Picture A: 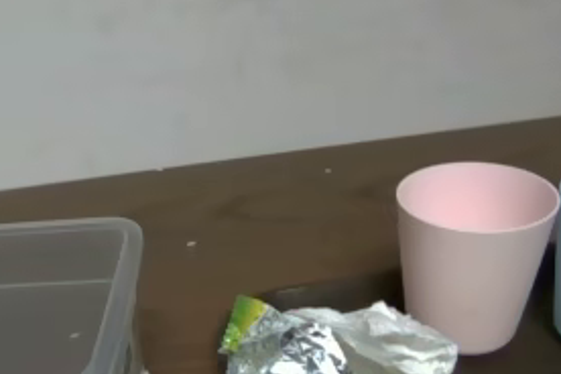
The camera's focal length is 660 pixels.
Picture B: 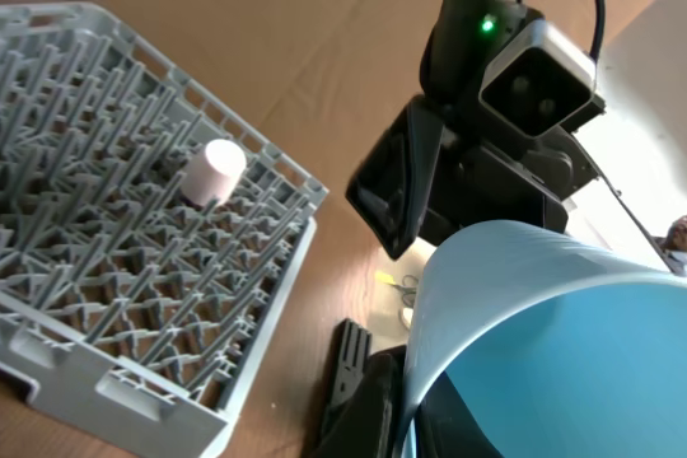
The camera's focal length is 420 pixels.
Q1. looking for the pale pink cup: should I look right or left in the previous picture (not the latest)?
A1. Right

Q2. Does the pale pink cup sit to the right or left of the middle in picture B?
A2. Left

